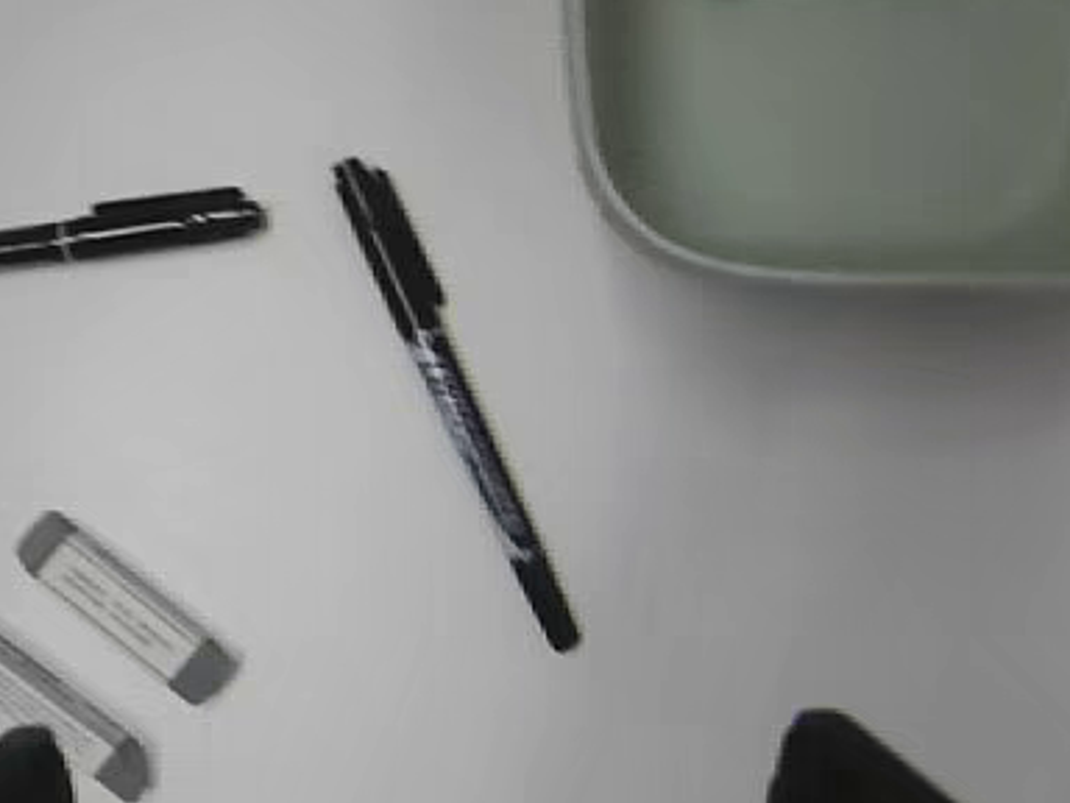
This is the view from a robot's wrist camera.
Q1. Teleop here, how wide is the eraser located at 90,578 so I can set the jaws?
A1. My estimate is 0.7 inches.

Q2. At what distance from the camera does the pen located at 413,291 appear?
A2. Its depth is about 13.7 inches.

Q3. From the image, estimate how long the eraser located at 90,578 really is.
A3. 2.6 inches end to end.

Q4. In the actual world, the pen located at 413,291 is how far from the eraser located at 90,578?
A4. My estimate is 4.4 inches.

